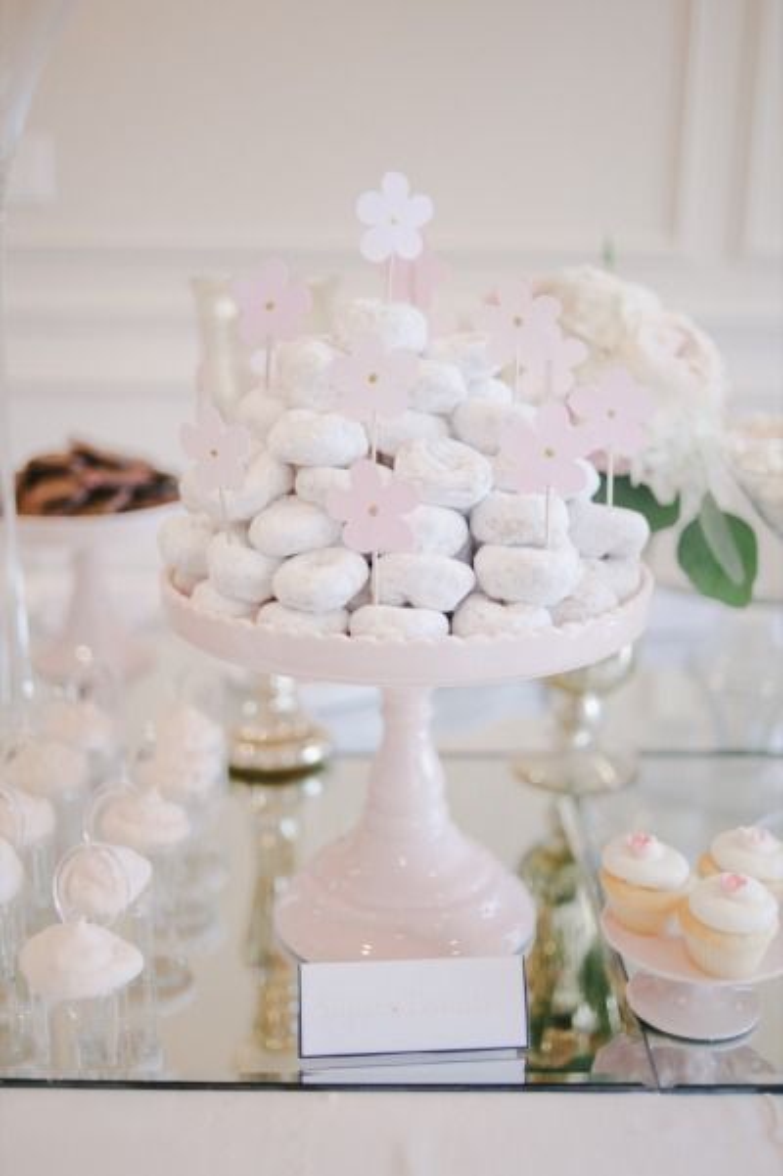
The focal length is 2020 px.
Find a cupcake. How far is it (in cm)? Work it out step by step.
Location: (729, 924)
Edges: (725, 979), (733, 873)
Apparent span = √((733 − 725)² + (979 − 873)²) = 106 px
Physical span ≈ 5.5 cm
Distance = focal length × physical span ÷ apparent span = 2020 × 5.5 ÷ 106 = 104.8 cm
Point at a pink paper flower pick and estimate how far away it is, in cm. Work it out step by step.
Location: (374, 513)
Edges: (365, 458), (376, 603)
Apparent span = √((376 − 365)² + (603 − 458)²) = 145 px
Physical span ≈ 7.3 cm
Distance = focal length × physical span ÷ apparent span = 2020 × 7.3 ÷ 145 = 101.7 cm
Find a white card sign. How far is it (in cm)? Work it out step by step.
Location: (412, 1006)
Edges: (300, 1012), (525, 1000)
Apparent span = √((525 − 300)² + (1012 − 1000)²) = 225 px
Physical span ≈ 11.8 cm
Distance = focal length × physical span ÷ apparent span = 2020 × 11.8 ÷ 225 = 105.9 cm
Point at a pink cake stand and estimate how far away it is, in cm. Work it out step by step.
Location: (406, 791)
Edges: (394, 955), (414, 642)
Apparent span = √((414 − 394)² + (955 − 642)²) = 314 px
Physical span ≈ 18.0 cm
Distance = focal length × physical span ÷ apparent span = 2020 × 18.0 ÷ 314 = 115.8 cm
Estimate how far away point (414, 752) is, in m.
1.175
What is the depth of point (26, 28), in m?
1.145
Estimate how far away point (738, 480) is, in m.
1.242
